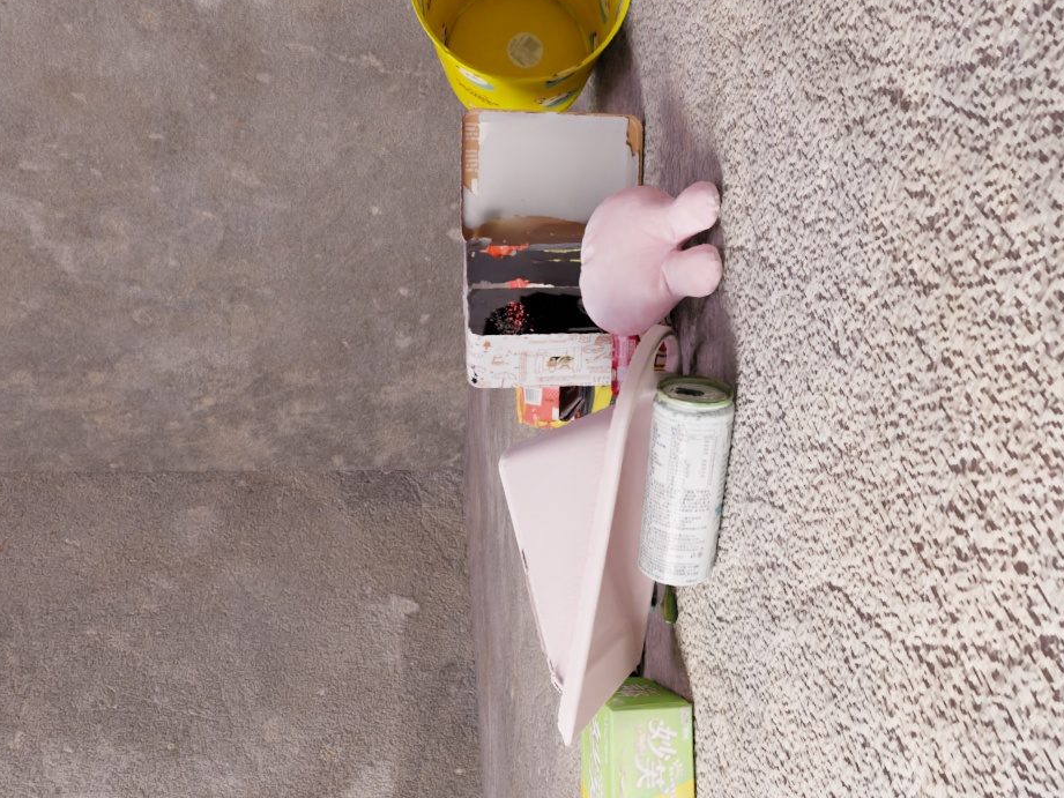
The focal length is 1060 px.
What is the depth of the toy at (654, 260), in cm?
83.4
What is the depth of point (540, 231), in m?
0.954
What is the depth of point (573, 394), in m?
1.131
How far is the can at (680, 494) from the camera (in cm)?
76.8
